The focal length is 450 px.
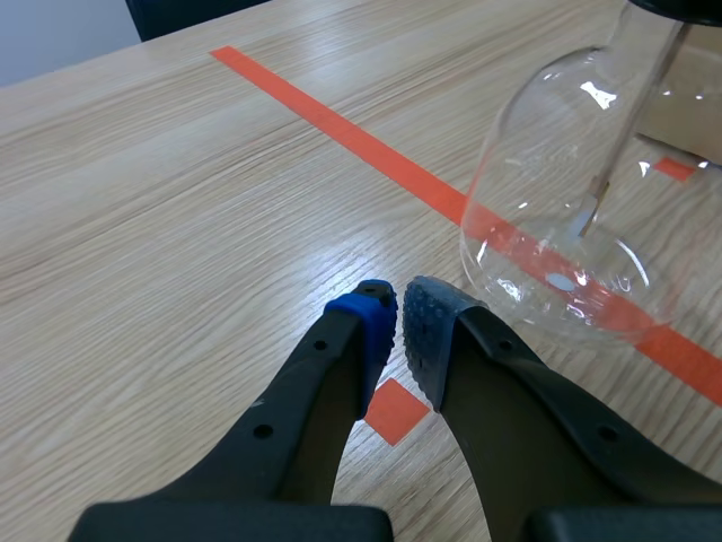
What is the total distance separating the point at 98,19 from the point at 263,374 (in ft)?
1.79

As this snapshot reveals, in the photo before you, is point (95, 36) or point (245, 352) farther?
point (95, 36)

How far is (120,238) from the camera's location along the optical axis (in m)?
0.23

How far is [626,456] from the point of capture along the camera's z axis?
0.06 metres

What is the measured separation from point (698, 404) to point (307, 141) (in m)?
0.23

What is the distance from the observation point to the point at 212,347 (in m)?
0.18

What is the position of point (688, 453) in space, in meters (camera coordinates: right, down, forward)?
(0.111, 0.060, 0.151)

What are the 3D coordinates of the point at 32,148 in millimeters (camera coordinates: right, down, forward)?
(-215, -85, 283)

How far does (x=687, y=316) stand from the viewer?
0.18 m

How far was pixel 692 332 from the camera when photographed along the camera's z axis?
0.592 feet

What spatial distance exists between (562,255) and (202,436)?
17.3 centimetres

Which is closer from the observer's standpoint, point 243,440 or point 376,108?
point 243,440

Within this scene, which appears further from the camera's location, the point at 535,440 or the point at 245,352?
the point at 245,352

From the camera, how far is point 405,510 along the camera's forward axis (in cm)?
14.3

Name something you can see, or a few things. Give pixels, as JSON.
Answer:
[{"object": "electroscope", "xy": [564, 203]}]

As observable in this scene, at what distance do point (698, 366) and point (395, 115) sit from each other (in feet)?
0.71

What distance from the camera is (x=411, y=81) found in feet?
1.04

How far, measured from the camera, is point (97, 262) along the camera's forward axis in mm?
216
